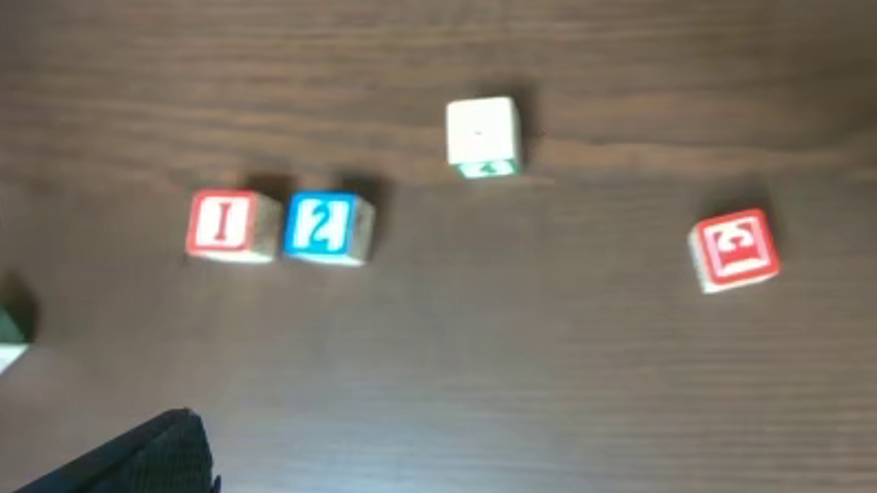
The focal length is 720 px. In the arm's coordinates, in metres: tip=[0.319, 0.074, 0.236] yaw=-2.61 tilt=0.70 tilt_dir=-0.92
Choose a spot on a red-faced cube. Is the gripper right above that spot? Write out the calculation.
Red-faced cube: pixel (734, 246)
Where the gripper would land: (601, 415)
Gap right in the picture ≈ 0.060 m
Gap up in the picture ≈ 0.072 m
Picture right, in the arm's axes = (cos(yaw), sin(yaw)) = (cos(-2.61), sin(-2.61)) = (-0.862, -0.507)
Picture up, in the arm's axes = (-sin(yaw), cos(yaw)) = (0.507, -0.862)
Move = gap right × picture right + gap up × picture up = 0.060 × (-0.862, -0.507) + 0.072 × (0.507, -0.862) = (-0.015, -0.092) m
Target = tip + move = (0.319, 0.074) + (-0.015, -0.092) = (0.304, -0.018) m
Length of the move = √((-0.015)² + (-0.092)²) = 0.093 m
Lined up (within 0.02 m)? 0.093 ≥ 0.02, so no
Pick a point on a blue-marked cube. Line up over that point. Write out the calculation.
Blue-marked cube: pixel (330, 215)
Where the gripper would land: (601, 415)
Gap right in the picture ≈ -0.124 m
Gap up in the picture ≈ 0.088 m
Picture right, in the arm's axes = (cos(yaw), sin(yaw)) = (cos(-2.61), sin(-2.61)) = (-0.862, -0.507)
Picture up, in the arm's axes = (-sin(yaw), cos(yaw)) = (0.507, -0.862)
Move = gap right × picture right + gap up × picture up = -0.124 × (-0.862, -0.507) + 0.088 × (0.507, -0.862) = (0.152, -0.013) m
Target = tip + move = (0.319, 0.074) + (0.152, -0.013) = (0.471, 0.061) m
Length of the move = √(0.152² + (-0.013)²) = 0.153 m
Lined up before moving (within 0.02 m)? 0.153 ≥ 0.02, so no
